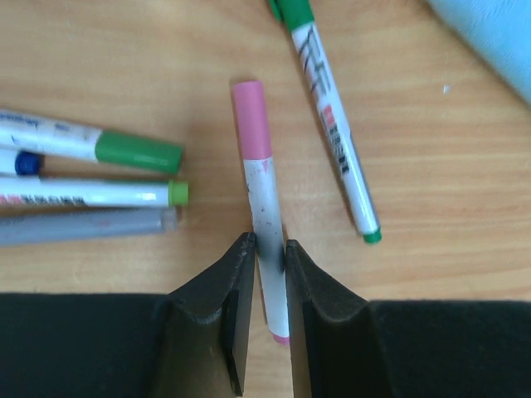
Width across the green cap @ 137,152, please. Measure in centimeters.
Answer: roughly 1.2 centimeters
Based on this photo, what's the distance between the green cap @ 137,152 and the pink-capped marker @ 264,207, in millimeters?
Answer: Somewhere around 54 millimeters.
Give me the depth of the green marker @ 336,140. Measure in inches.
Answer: 5.4 inches or so.
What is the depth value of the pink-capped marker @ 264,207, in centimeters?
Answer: 13.5 centimeters from the camera.
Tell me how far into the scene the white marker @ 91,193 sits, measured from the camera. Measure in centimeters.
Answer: 12.3 centimeters.
